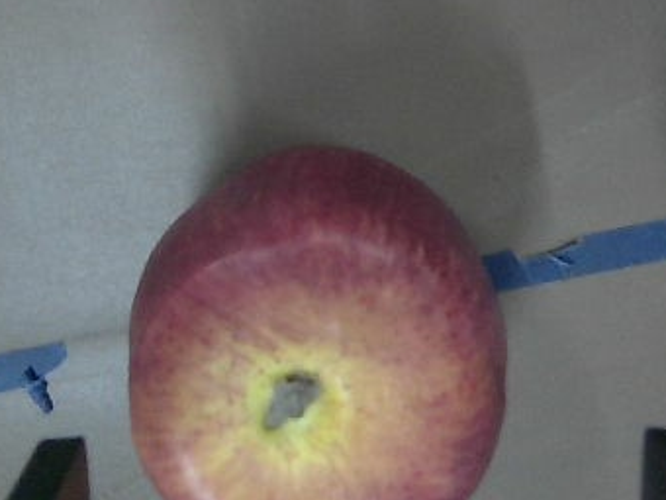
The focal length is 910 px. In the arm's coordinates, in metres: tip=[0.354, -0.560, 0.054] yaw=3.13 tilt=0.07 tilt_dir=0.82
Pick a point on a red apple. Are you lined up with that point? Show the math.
Red apple: at (320, 361)
Where the gripper would land: (359, 453)
Gap right in the image ≈ -0.006 m
Gap up in the image ≈ 0.020 m
Image right, in the arm's axes = (cos(yaw), sin(yaw)) = (cos(3.13), sin(3.13)) = (-1.000, 0.012)
Image up, in the arm's axes = (-sin(yaw), cos(yaw)) = (-0.012, -1.000)
Move = gap right × image right + gap up × image up = -0.006 × (-1.000, 0.012) + 0.020 × (-0.012, -1.000) = (0.006, -0.020) m
Target = tip + move = (0.354, -0.560) + (0.006, -0.020) = (0.360, -0.580) m
Length of the move = √(0.006² + (-0.020)²) = 0.021 m
Lined up (within 0.02 m)? 0.021 ≥ 0.02, so no
